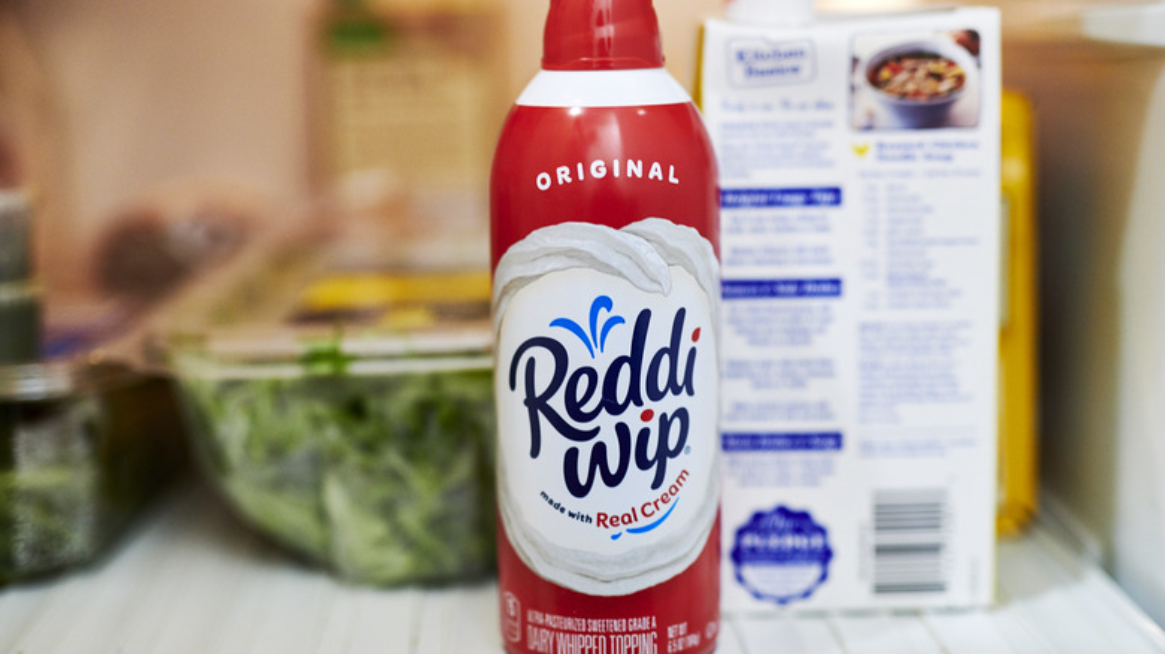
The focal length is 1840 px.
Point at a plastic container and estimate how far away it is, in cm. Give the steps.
Position in the image: (345, 411)
Edges: (220, 276), (492, 569)
Size in pixels = sqrt((492 - 220)^2 + (569 - 276)^2) = 400 px
Physical size: about 12.4 cm
Distance = focal length * physical size / size in pixels = 1840 * 12.4 / 400 = 57.0 cm
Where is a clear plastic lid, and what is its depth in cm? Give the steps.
Position in the image: (324, 317)
Edges: (151, 329), (489, 311)
Size in pixels = sqrt((489 - 151)^2 + (329 - 311)^2) = 338 px
Physical size: about 11.2 cm
Distance = focal length * physical size / size in pixels = 1840 * 11.2 / 338 = 61.0 cm
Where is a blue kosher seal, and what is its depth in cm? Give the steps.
Position in the image: (781, 556)
Edges: (732, 557), (832, 553)
Size in pixels = sqrt((832 - 732)^2 + (557 - 553)^2) = 100 px
Physical size: about 3.0 cm
Distance = focal length * physical size / size in pixels = 1840 * 3.0 / 100 = 55.2 cm
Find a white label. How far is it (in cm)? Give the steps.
Position in the image: (608, 403)
Edges: (605, 227), (608, 595)
Size in pixels = sqrt((608 - 605)^2 + (595 - 227)^2) = 368 px
Physical size: about 10.1 cm
Distance = focal length * physical size / size in pixels = 1840 * 10.1 / 368 = 50.5 cm
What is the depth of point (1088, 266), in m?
0.60
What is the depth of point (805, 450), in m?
0.55
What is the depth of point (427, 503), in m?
0.57
